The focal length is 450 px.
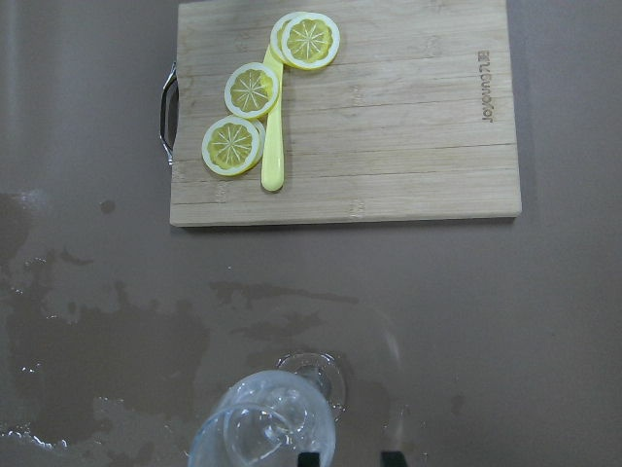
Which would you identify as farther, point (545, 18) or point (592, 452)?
point (545, 18)

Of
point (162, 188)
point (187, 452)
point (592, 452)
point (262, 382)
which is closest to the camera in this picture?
point (262, 382)

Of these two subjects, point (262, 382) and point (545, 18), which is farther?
point (545, 18)

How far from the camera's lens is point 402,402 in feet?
1.313

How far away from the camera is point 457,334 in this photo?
401mm

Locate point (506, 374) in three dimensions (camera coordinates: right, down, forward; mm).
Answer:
(169, 123, 390)

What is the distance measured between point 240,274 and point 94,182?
193 mm

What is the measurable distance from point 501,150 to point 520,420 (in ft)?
0.772

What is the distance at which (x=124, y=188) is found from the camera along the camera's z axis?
0.475 m

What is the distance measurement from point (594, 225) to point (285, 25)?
343mm

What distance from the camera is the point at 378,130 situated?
0.424 metres

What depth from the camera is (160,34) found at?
1.627 feet

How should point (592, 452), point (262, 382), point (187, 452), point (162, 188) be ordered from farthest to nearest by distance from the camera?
point (162, 188)
point (187, 452)
point (592, 452)
point (262, 382)

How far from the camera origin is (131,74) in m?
0.495

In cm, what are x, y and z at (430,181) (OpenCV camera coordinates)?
(10.7, -4.6, 40.9)

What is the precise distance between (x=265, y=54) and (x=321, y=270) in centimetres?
22.2

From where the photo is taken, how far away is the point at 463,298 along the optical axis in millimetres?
405

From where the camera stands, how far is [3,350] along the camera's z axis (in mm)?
470

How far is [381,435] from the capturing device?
1.309ft

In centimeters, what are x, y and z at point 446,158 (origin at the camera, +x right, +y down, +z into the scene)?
(12.2, -6.7, 41.0)

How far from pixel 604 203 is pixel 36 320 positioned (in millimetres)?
564

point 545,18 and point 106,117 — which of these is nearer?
point 545,18

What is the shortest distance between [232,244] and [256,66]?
17.7 cm
